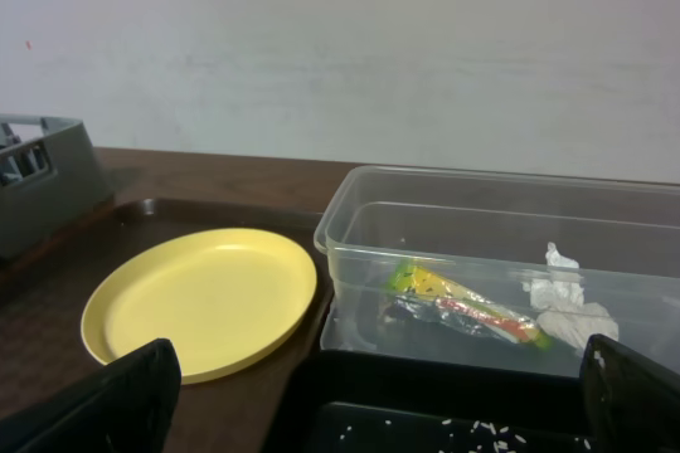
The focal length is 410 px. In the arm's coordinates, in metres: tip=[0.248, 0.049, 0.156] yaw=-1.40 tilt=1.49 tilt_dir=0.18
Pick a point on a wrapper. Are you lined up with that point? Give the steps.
Wrapper: pixel (438, 301)
Spot straight below the gripper: below the image
Offset right in the image: about 0.041 m
Offset up in the image: about 0.155 m
Image right, in the arm's axes = (cos(yaw), sin(yaw)) = (cos(-1.40), sin(-1.40)) = (0.170, -0.985)
Image up, in the arm's axes = (-sin(yaw), cos(yaw)) = (0.985, 0.170)
Move = offset right * image right + offset up * image up = 0.041 * (0.170, -0.985) + 0.155 * (0.985, 0.170) = (0.160, -0.014) m
New position = tip + move = (0.248, 0.049) + (0.160, -0.014) = (0.408, 0.035) m
Length of the move = sqrt(0.160^2 + (-0.014)^2) = 0.161 m
Lined up (within 0.02 m)? 0.161 >= 0.02, so no
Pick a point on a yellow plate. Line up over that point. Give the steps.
Yellow plate: pixel (214, 291)
Spot straight below the gripper: below the image
Offset right in the image: about -0.147 m
Offset up in the image: about 0.222 m
Image right, in the arm's axes = (cos(yaw), sin(yaw)) = (cos(-1.40), sin(-1.40)) = (0.170, -0.985)
Image up, in the arm's axes = (-sin(yaw), cos(yaw)) = (0.985, 0.170)
Move = offset right * image right + offset up * image up = -0.147 * (0.170, -0.985) + 0.222 * (0.985, 0.170) = (0.194, 0.183) m
New position = tip + move = (0.248, 0.049) + (0.194, 0.183) = (0.442, 0.232) m
Length of the move = sqrt(0.194^2 + 0.183^2) = 0.267 m
Already lined up (within 0.02 m)? 0.267 >= 0.02, so no
